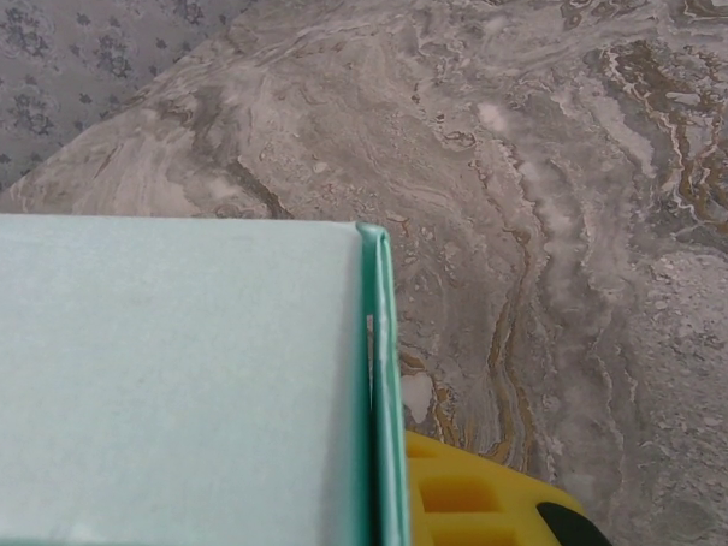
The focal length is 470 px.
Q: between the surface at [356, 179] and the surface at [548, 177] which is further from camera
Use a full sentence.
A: Of the surface at [356, 179] and the surface at [548, 177], the camera is farther from the surface at [356, 179].
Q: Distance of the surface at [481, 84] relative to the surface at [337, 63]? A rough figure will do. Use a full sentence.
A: The straight-line distance between the surface at [337, 63] and the surface at [481, 84] is 15 centimeters.
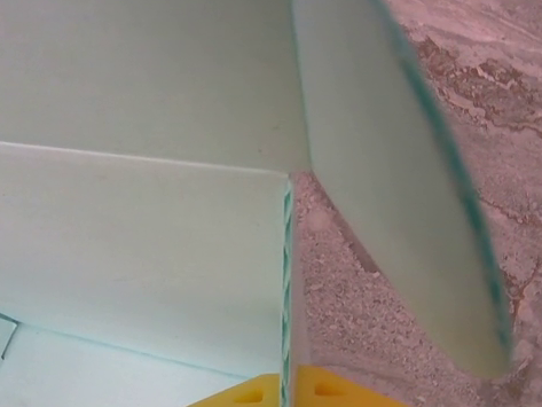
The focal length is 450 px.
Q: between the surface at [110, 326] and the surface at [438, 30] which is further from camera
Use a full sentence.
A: Of the surface at [110, 326] and the surface at [438, 30], the camera is farther from the surface at [438, 30].
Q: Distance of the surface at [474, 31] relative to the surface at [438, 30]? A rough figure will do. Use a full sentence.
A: The straight-line distance between the surface at [438, 30] and the surface at [474, 31] is 2 centimeters.
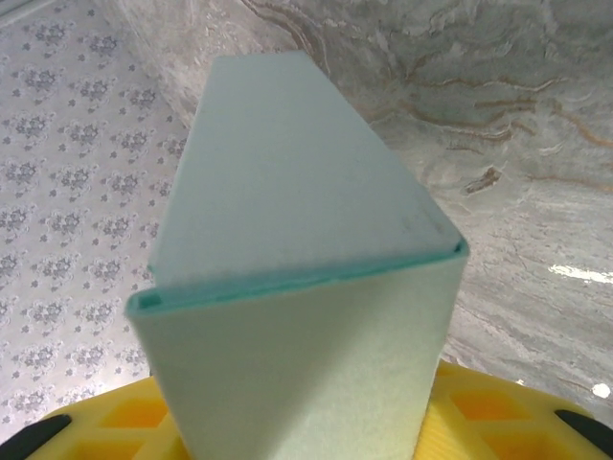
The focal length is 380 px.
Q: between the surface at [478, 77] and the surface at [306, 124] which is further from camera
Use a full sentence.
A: Of the surface at [478, 77] and the surface at [306, 124], the camera is farther from the surface at [478, 77].
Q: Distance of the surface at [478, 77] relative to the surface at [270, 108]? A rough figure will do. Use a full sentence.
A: The straight-line distance between the surface at [270, 108] and the surface at [478, 77] is 8 centimeters.
